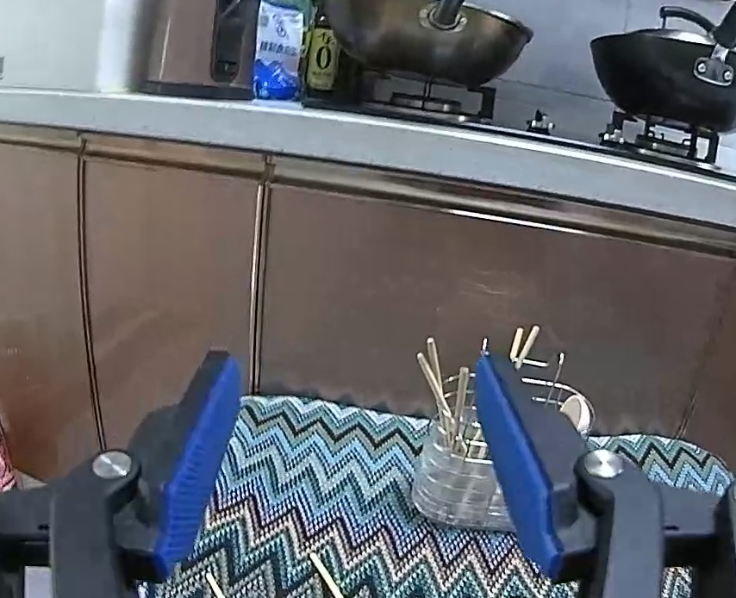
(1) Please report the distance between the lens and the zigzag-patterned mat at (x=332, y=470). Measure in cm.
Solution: It's 53.2cm away.
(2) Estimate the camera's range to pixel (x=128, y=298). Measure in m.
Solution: Depth: 0.649m.
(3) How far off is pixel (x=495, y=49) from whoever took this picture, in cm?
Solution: 68.2cm or so.
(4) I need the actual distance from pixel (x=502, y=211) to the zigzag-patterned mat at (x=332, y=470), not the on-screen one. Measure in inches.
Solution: Straight line: 12.7in.
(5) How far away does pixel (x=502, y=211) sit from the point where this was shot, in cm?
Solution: That's 53.6cm.
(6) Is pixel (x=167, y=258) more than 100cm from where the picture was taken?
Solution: No
